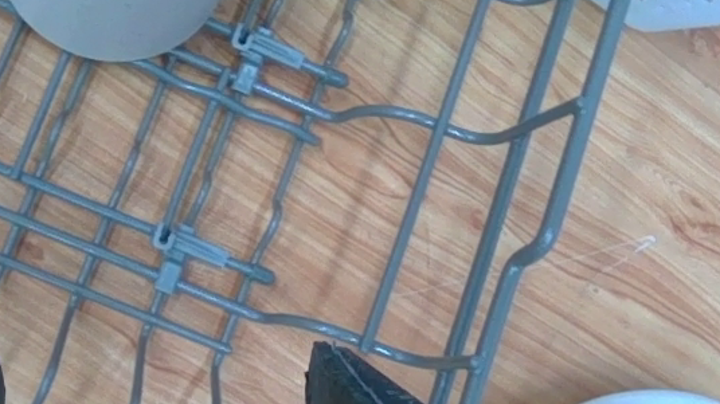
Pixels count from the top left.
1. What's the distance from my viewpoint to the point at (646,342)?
40.1 cm
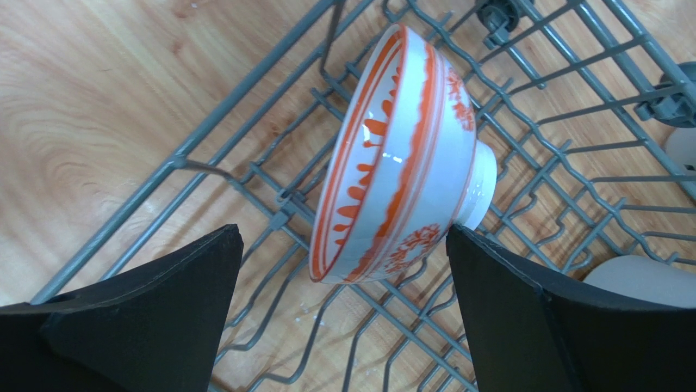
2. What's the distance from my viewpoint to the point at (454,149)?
11.9 cm
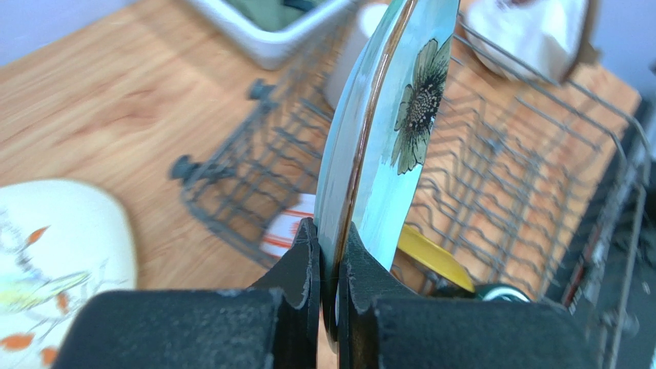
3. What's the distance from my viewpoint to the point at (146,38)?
46.5 cm
